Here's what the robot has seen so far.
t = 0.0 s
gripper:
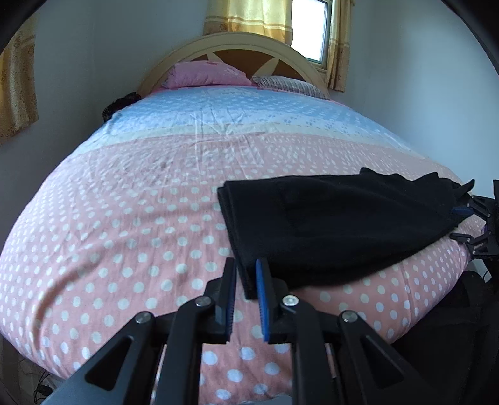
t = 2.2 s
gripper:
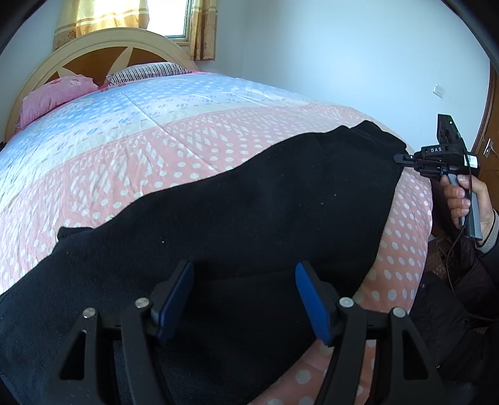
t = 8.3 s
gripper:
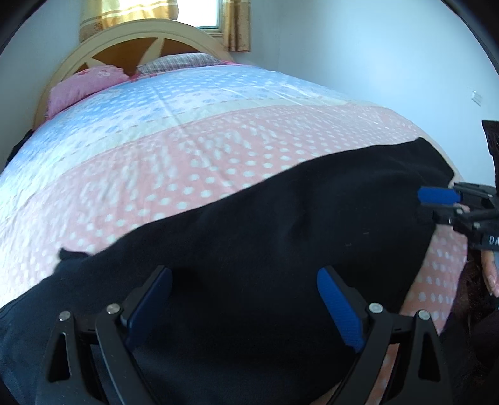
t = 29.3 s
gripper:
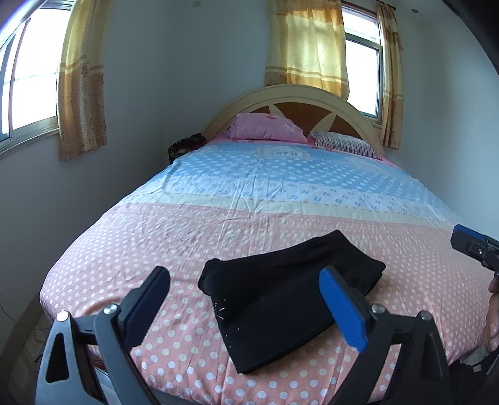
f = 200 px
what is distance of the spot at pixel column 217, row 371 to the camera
around 161 mm
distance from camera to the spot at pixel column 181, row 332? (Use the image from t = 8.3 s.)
around 87 mm
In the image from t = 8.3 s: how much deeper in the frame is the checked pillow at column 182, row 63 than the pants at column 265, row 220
around 944 mm
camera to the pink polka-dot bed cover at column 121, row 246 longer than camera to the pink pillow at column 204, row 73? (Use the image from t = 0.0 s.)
no
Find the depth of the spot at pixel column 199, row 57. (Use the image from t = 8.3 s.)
around 1148 mm
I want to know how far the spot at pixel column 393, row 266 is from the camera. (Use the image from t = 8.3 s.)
around 116 mm
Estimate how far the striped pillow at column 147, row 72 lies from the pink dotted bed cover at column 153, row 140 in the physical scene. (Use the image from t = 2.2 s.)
around 1305 mm
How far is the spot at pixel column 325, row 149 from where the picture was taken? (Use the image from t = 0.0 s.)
around 389 mm
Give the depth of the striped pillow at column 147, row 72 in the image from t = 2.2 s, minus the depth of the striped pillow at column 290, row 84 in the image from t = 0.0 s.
-390 mm
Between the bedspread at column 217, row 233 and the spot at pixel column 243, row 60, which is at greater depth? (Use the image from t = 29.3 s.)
the spot at pixel column 243, row 60
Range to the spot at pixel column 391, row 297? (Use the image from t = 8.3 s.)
around 100 mm
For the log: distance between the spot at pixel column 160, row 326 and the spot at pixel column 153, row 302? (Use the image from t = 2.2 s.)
around 13 mm
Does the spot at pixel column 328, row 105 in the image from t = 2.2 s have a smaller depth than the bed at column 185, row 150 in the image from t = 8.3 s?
no
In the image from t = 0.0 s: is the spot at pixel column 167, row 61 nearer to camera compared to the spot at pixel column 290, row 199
no
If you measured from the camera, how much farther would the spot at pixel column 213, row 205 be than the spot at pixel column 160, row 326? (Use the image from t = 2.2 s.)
around 93 mm
